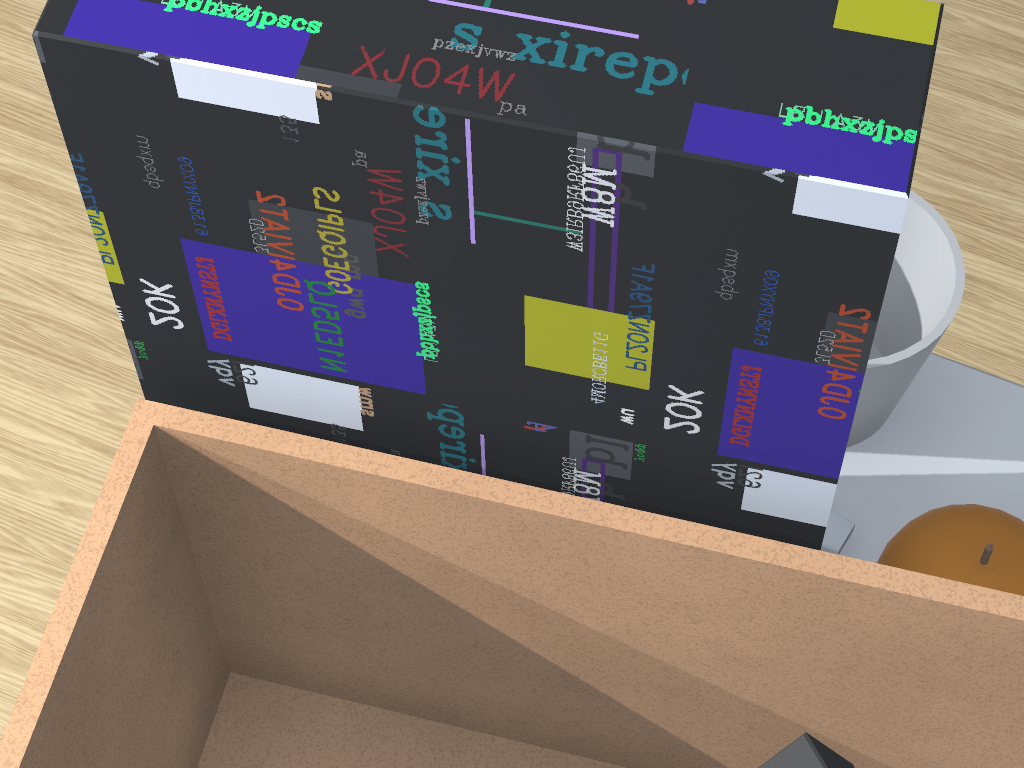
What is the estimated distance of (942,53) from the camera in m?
1.873

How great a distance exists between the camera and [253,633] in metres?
0.687

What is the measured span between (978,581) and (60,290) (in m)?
1.206

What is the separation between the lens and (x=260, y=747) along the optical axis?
70.8cm

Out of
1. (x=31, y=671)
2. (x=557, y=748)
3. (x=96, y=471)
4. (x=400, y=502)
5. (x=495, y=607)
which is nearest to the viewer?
(x=31, y=671)

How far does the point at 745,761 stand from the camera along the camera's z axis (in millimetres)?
673

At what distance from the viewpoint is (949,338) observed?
1.727m

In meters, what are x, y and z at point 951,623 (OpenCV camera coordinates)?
(0.113, 0.062, 0.558)

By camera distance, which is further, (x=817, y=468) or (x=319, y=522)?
(x=319, y=522)

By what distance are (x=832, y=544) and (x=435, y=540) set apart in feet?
0.641

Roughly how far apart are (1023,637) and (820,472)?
0.067 m

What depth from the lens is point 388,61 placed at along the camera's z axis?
0.465 meters

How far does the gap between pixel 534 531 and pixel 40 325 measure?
1.233 m

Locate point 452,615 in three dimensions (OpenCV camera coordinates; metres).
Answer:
(-0.017, 0.068, 0.635)

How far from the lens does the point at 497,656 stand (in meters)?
0.652

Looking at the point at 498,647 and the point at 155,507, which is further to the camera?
the point at 498,647

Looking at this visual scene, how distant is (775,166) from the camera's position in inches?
17.70
